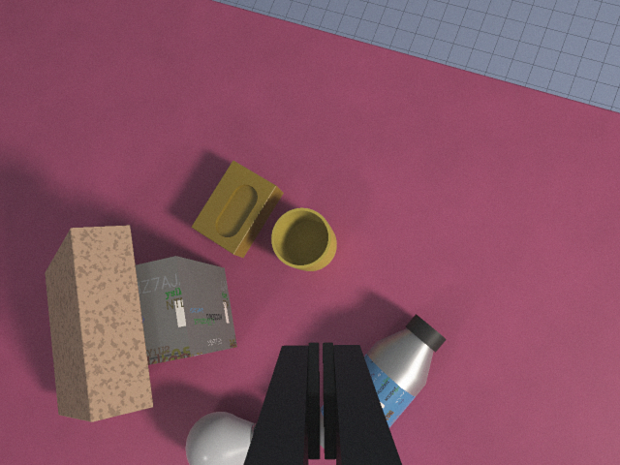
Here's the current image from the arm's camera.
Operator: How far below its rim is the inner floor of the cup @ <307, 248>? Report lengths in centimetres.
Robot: 4.0
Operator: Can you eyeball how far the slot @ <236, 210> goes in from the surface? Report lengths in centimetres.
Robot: 0.5
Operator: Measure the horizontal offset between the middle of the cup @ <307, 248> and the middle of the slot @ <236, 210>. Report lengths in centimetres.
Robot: 6.6
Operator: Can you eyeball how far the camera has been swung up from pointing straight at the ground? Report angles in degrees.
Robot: 13
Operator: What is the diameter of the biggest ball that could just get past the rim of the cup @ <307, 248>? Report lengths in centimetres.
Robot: 4.4
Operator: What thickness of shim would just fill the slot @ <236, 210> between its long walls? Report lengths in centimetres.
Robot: 2.3
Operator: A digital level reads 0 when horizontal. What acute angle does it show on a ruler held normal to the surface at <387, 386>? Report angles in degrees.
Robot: 86
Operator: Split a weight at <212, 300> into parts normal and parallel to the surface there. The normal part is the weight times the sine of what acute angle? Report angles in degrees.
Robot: 0
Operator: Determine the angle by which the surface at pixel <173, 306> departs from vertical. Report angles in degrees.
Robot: 90
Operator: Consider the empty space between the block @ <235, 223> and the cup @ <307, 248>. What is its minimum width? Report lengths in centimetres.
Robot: 2.2
